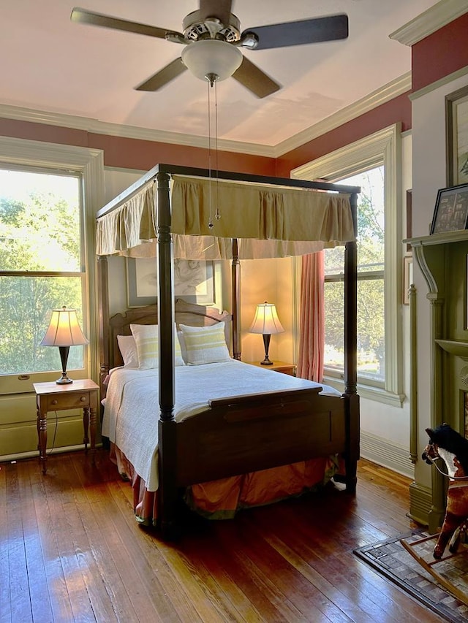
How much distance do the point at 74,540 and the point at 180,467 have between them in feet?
2.44

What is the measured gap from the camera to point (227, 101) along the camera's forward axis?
151 inches

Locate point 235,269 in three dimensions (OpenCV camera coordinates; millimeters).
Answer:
(12, -445, 4781)

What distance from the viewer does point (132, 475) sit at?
10.9 ft

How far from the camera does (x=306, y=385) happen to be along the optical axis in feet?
10.8

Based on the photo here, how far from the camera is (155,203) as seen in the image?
2.68m

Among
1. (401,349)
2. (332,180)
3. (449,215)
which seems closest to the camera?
(449,215)

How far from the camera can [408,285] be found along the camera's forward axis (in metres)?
3.53

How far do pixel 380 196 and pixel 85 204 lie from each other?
2.68 metres

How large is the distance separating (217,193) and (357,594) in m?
2.20

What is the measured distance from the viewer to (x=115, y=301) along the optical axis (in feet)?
14.6

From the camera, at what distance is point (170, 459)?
2641 millimetres

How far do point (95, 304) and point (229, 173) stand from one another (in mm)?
2190

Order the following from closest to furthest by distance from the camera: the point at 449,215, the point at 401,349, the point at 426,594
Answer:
the point at 426,594, the point at 449,215, the point at 401,349

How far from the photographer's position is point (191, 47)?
222 centimetres

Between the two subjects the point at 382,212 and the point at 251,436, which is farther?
the point at 382,212

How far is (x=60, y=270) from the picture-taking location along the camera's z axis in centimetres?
423

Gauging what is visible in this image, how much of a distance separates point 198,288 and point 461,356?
2.83 m

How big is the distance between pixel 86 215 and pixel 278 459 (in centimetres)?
283

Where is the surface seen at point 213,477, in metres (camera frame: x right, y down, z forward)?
(-0.13, 1.01, 2.77)

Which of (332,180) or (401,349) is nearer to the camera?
(401,349)

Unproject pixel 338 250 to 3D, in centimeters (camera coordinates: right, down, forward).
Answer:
(103, -60, 446)

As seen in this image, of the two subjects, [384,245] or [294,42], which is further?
[384,245]
